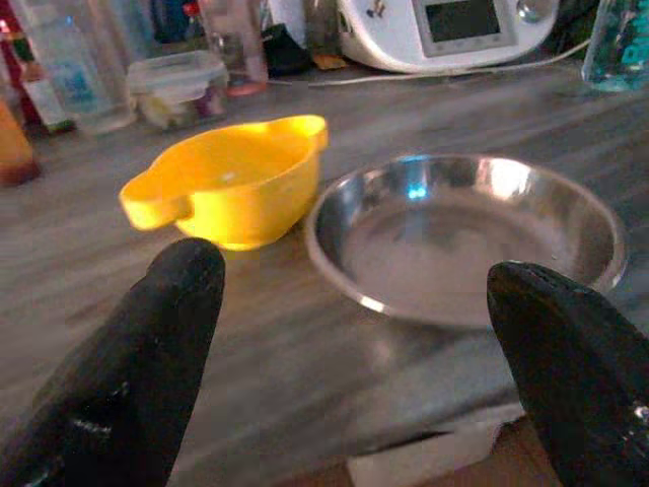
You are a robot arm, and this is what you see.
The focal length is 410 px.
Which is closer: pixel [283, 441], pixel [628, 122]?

pixel [283, 441]

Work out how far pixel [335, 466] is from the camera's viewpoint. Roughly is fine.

16 cm

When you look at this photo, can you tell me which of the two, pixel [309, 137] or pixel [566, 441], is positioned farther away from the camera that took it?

pixel [309, 137]

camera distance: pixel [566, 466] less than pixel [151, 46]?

yep

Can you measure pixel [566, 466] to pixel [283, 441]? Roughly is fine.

11 cm

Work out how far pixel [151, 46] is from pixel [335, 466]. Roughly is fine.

66 cm

